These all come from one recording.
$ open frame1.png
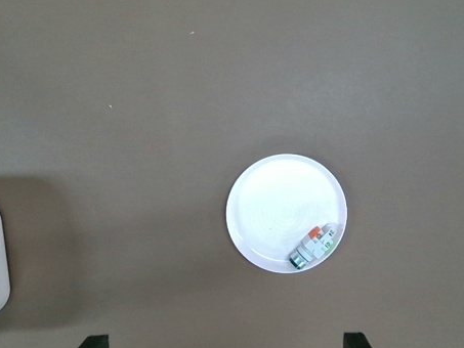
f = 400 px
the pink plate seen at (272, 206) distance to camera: 615mm
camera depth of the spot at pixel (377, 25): 588mm
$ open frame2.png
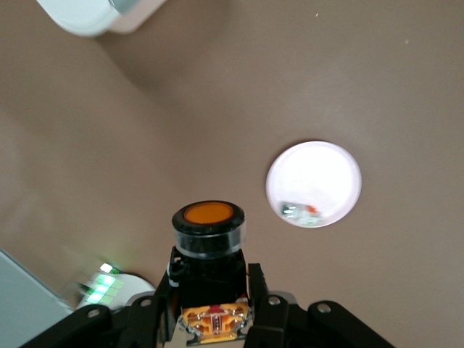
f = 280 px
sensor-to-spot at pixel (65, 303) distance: 743mm
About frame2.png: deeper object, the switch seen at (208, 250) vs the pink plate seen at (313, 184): the pink plate
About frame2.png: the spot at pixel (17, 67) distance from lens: 583mm
